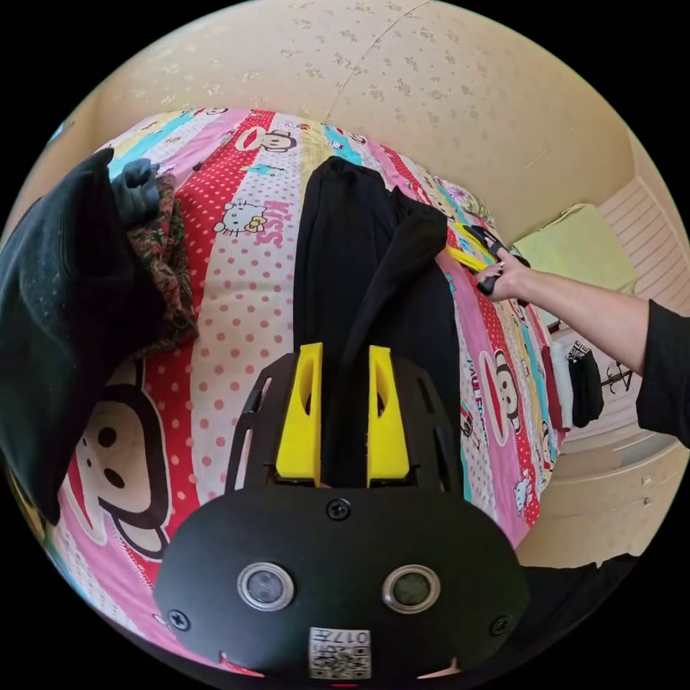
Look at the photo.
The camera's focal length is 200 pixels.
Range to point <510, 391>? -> 363mm.
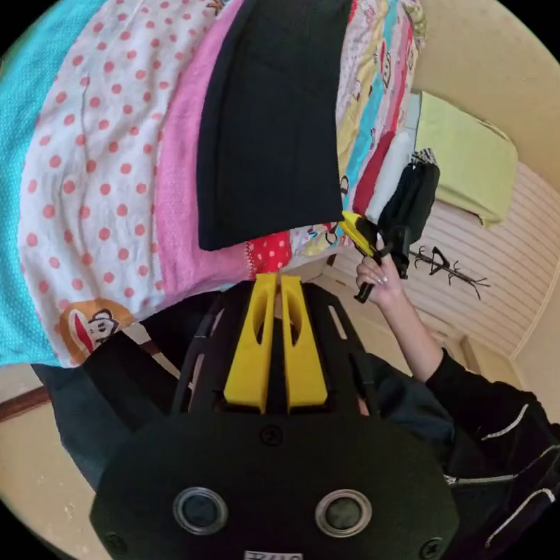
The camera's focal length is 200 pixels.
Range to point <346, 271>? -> 2433mm.
